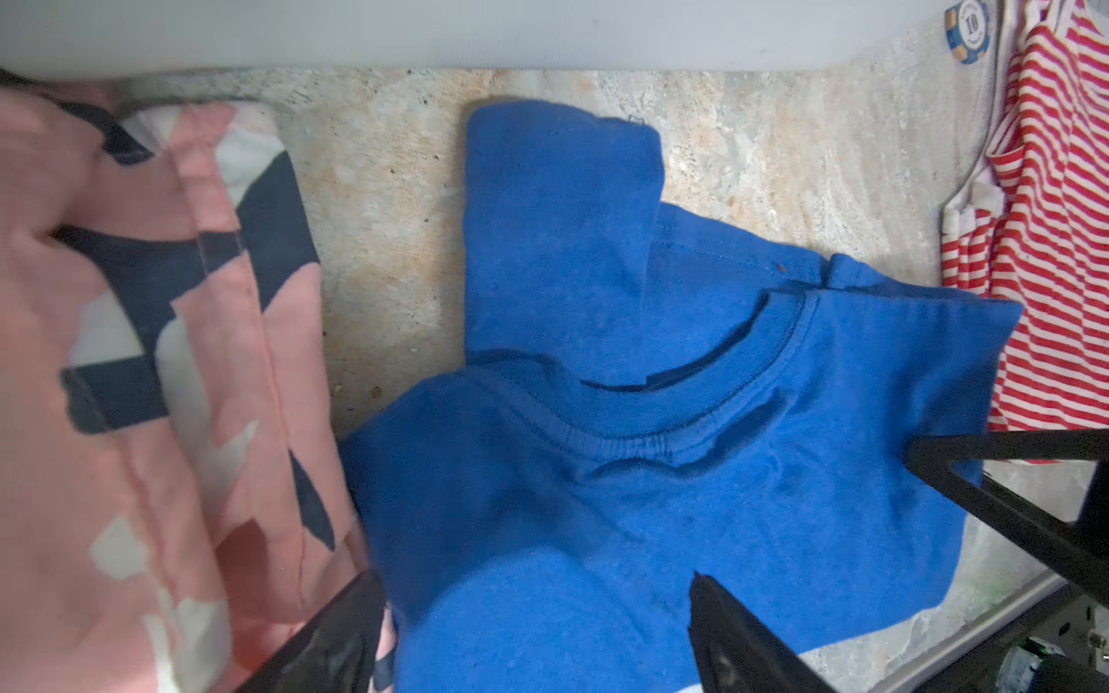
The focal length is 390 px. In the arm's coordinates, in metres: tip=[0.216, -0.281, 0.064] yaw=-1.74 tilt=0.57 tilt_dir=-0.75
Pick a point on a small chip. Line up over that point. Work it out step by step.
Small chip: at (967, 30)
Going straight down, the gripper lands at: (491, 523)
Error right in the image ≈ 0.294 m
Error up in the image ≈ 0.240 m
Image right, in the arm's axes = (cos(yaw), sin(yaw)) = (cos(-1.74), sin(-1.74)) = (-0.168, -0.986)
Image up, in the arm's axes = (-sin(yaw), cos(yaw)) = (0.986, -0.168)
Move = error right × image right + error up × image up = 0.294 × (-0.168, -0.986) + 0.240 × (0.986, -0.168) = (0.187, -0.330) m
Goal = tip + move = (0.216, -0.281) + (0.187, -0.330) = (0.403, -0.611) m
Length of the move = √(0.187² + (-0.330)²) = 0.379 m
Lined up to begin with (within 0.02 m)? 0.379 ≥ 0.02, so no
